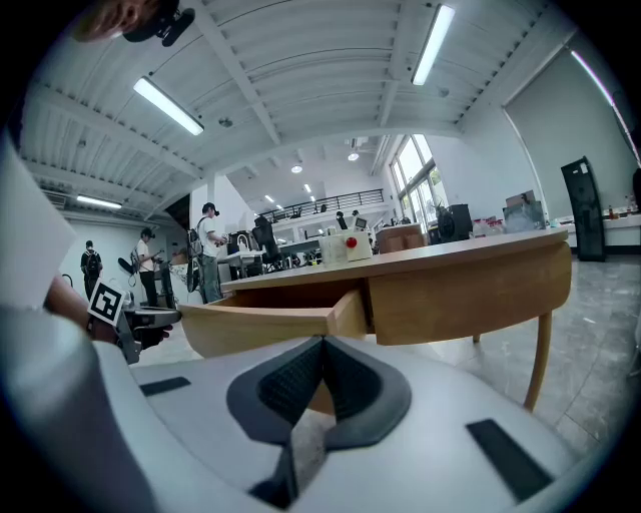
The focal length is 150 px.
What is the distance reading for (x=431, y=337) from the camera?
0.619 ft

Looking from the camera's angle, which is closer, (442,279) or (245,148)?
(442,279)

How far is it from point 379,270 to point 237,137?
10.843ft

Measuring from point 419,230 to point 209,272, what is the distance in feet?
10.296

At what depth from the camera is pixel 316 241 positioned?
200.0 centimetres

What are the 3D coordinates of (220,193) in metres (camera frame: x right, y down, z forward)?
(-2.137, -1.361, 2.666)

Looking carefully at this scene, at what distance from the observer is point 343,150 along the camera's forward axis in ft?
18.625

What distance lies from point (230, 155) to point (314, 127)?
176.0cm

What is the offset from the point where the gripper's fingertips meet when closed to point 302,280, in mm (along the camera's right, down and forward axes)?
(-26, -18, 140)

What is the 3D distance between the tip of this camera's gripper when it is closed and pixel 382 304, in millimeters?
145

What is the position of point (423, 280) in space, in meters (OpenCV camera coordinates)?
(0.138, 0.029, 0.186)

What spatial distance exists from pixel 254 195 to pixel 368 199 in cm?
504.4

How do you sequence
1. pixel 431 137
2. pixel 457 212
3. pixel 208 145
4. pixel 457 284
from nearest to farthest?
pixel 457 284, pixel 208 145, pixel 457 212, pixel 431 137

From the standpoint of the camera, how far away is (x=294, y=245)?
2044 mm

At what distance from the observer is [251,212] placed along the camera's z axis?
3986mm

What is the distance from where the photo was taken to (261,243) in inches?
106.43

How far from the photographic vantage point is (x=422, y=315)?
0.193 metres

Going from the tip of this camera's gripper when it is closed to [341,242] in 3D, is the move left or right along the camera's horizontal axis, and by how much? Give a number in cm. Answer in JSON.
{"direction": "right", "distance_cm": 5.2}

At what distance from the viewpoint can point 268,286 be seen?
0.276m

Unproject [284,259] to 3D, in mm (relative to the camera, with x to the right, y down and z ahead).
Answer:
(-545, 2, 2117)

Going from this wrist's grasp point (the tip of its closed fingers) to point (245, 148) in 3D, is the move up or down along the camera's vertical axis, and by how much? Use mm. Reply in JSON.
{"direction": "up", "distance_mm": 2222}

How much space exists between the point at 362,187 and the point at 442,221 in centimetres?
394.0

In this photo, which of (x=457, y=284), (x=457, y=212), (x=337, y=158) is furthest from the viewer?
(x=337, y=158)

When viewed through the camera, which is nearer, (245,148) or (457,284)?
(457,284)

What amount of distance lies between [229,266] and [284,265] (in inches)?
55.53

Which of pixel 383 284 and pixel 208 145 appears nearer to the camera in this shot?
pixel 383 284

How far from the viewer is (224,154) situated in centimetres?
238.0
